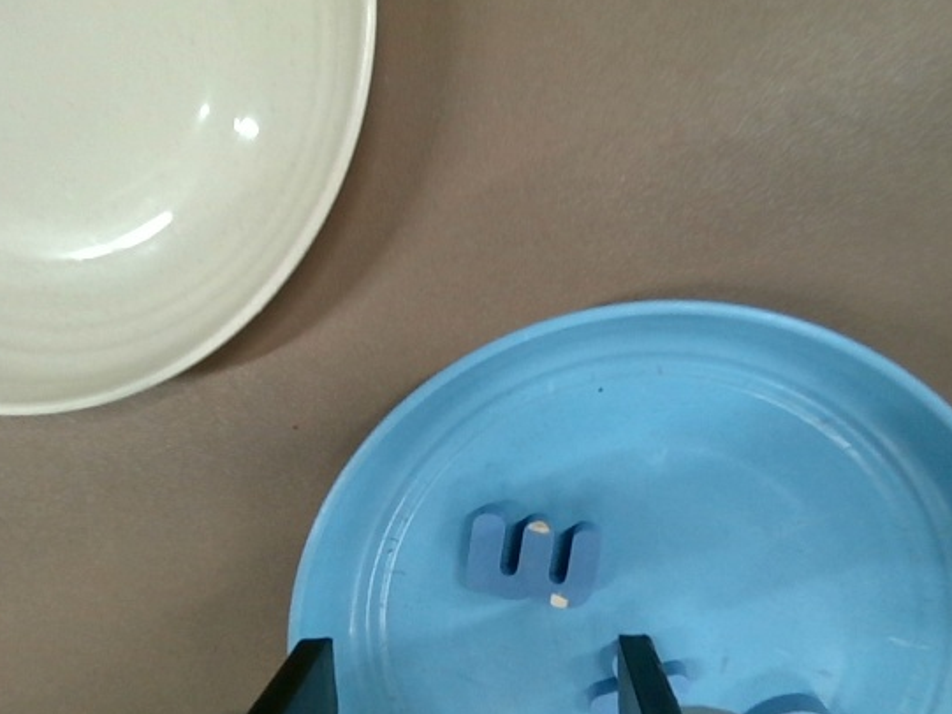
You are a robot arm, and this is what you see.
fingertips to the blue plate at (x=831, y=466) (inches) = 4.3
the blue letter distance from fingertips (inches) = 1.5
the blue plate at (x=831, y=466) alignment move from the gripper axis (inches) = right by 3.8 and up by 1.7
